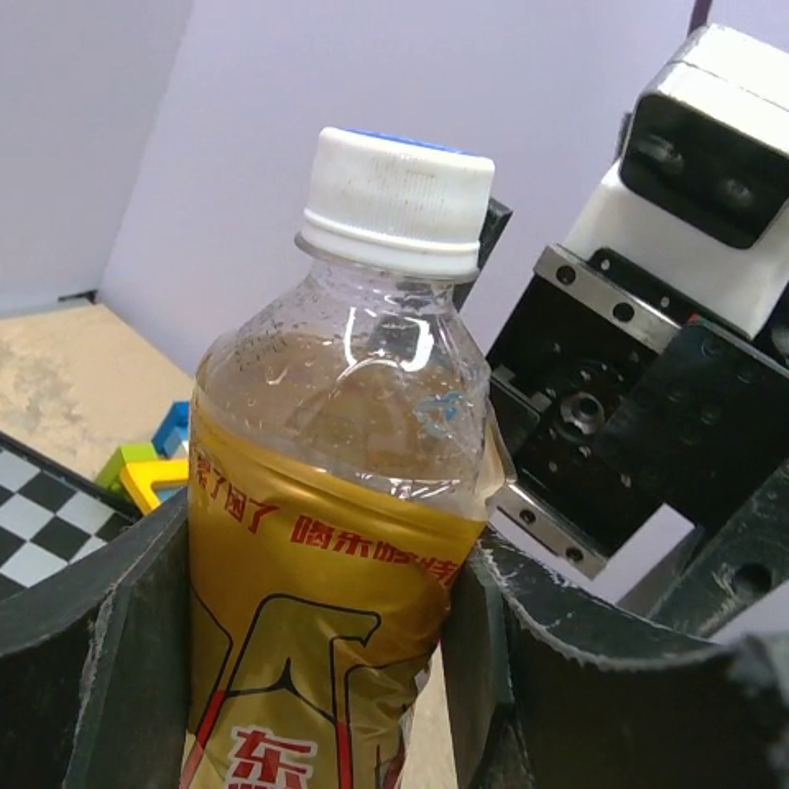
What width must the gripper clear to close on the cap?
Maybe 2.0 cm.
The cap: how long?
2.8 cm, roughly.
